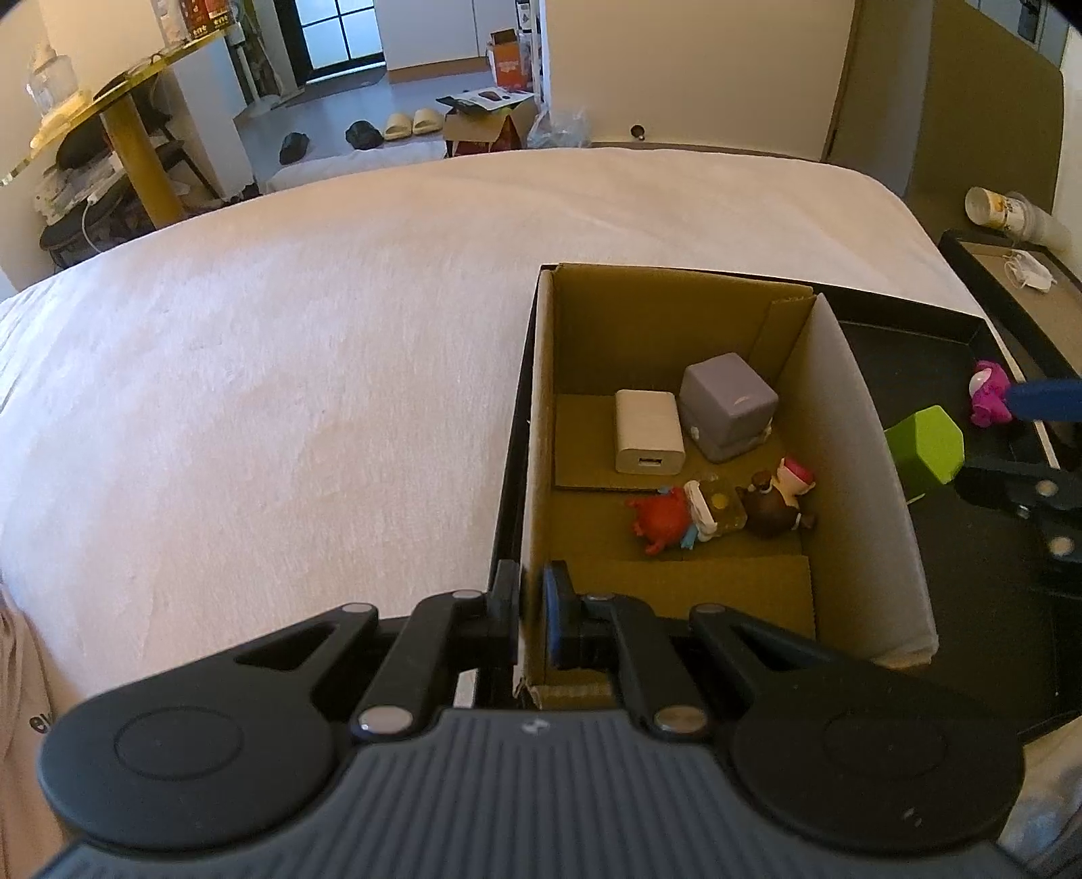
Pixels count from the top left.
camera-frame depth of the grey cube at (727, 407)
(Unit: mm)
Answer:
Roughly 254 mm.
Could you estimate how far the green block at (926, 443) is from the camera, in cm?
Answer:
23.5 cm.
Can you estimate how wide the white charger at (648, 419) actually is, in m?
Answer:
0.037 m
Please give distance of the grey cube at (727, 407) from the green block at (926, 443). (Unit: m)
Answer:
That's roughly 0.134 m.
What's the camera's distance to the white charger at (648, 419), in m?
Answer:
Estimated at 0.279 m.
